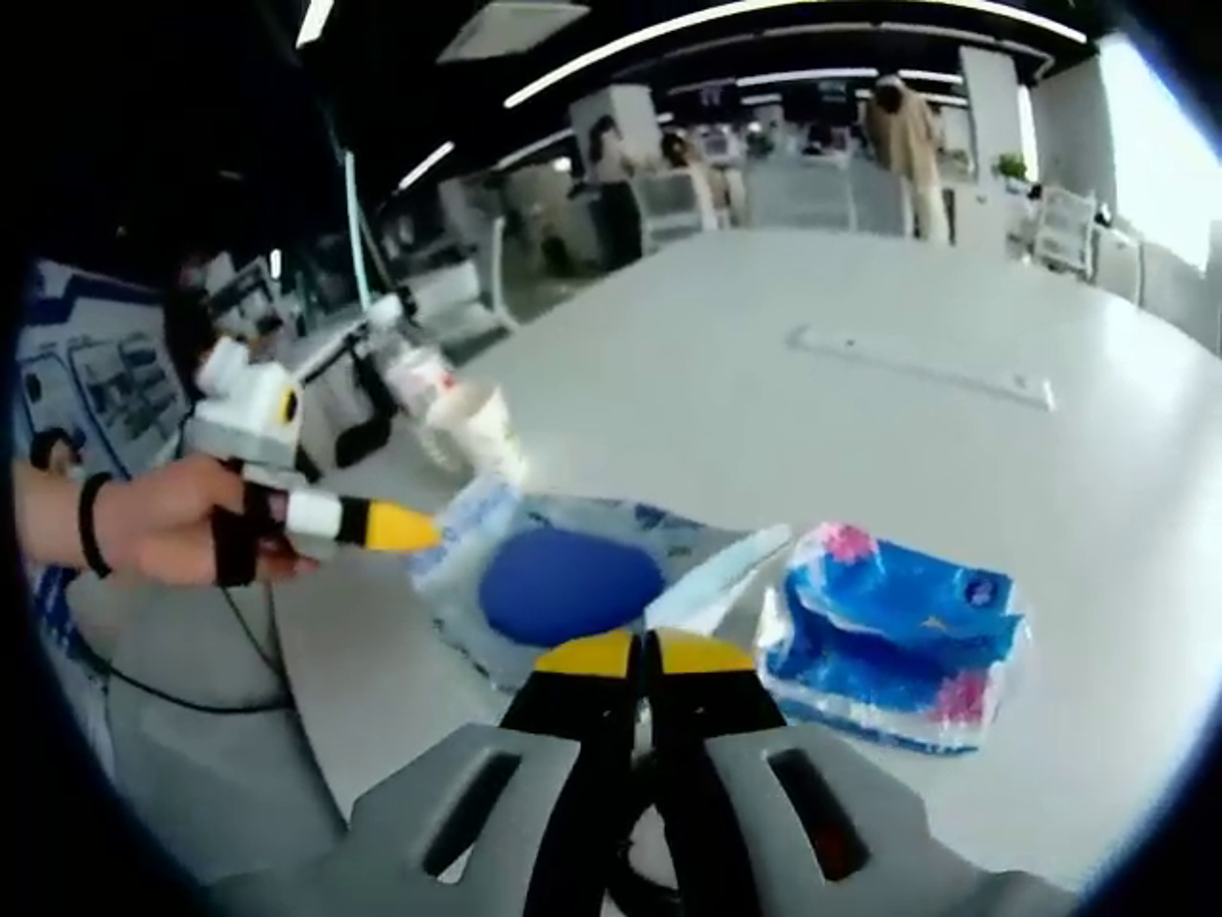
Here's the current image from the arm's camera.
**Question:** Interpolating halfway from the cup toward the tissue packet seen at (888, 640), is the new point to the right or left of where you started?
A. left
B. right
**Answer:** B

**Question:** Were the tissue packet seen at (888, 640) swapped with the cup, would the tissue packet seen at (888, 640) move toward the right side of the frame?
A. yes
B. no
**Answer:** B

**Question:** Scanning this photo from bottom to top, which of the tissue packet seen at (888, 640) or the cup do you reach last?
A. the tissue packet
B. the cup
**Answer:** B

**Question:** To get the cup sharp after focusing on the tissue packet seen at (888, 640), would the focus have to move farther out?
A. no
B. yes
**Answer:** B

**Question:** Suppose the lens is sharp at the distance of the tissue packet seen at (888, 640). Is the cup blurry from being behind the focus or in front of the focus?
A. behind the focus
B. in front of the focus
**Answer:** A

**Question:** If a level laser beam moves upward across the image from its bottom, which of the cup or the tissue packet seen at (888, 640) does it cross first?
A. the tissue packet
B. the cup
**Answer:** A

